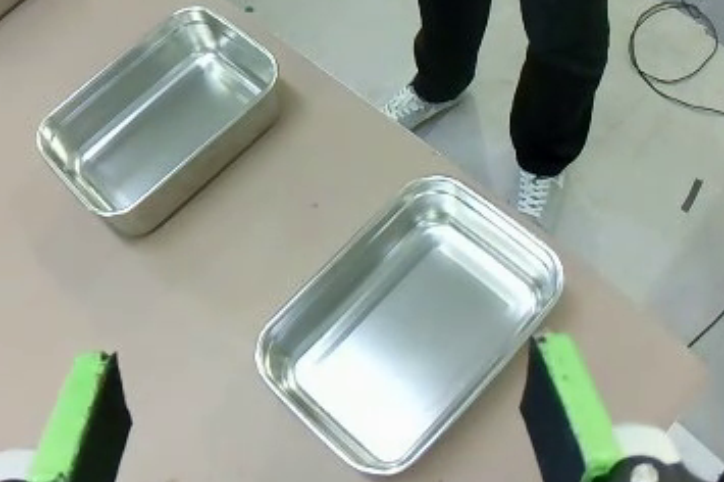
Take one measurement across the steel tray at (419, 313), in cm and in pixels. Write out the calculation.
Real size: about 18.8 cm
Edges: (308, 425), (511, 221)
Size in the image = sqrt((511 - 308)^2 + (425 - 221)^2) = 288 px
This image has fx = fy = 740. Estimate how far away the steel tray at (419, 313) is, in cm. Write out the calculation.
Depth = focal length * real size / size in the image = 740 * 18.8 / 288 = 48.3 cm
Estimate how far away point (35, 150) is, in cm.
64.1
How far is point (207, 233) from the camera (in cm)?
56.5
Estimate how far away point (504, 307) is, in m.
0.49
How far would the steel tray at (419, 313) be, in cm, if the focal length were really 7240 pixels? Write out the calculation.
Depth = focal length * real size / size in the image = 7240 * 18.8 / 288 = 472.6 cm
